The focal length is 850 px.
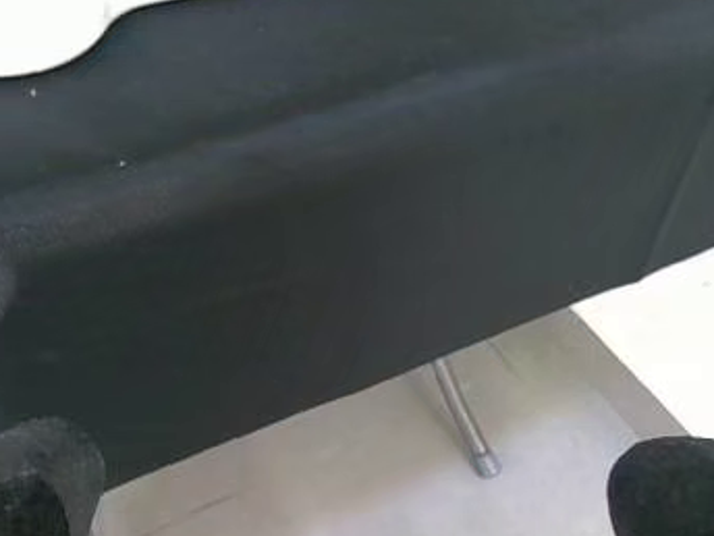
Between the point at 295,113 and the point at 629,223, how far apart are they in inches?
6.10

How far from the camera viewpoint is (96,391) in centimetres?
23.5

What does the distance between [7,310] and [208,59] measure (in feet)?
0.30

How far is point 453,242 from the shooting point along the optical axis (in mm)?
276

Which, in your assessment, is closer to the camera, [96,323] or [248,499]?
[96,323]

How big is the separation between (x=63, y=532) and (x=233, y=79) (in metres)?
0.17

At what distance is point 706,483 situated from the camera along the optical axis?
86 mm

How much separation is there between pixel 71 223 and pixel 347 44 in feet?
0.33

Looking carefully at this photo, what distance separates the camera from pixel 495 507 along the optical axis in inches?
36.25

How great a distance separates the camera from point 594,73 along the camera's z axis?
271 mm

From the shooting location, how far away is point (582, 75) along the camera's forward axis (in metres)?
0.27

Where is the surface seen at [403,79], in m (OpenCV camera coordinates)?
(0.013, -0.054, 0.247)

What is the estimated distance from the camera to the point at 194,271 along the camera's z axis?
0.744ft

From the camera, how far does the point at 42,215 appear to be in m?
0.20

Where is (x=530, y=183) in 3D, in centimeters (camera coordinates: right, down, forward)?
(5.6, -2.7, 27.8)

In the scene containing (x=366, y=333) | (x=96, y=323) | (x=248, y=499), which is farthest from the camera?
(x=248, y=499)

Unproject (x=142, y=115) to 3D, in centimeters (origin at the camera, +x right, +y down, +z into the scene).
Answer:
(-5.7, -4.0, 22.4)

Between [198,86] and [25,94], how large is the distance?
4.6 cm

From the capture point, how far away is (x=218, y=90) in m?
0.23

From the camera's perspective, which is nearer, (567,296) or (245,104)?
(245,104)

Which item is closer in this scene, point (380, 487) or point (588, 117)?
point (588, 117)

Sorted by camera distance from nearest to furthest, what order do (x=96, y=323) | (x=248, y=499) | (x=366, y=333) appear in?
(x=96, y=323) < (x=366, y=333) < (x=248, y=499)

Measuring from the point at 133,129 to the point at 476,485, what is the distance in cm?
79.2
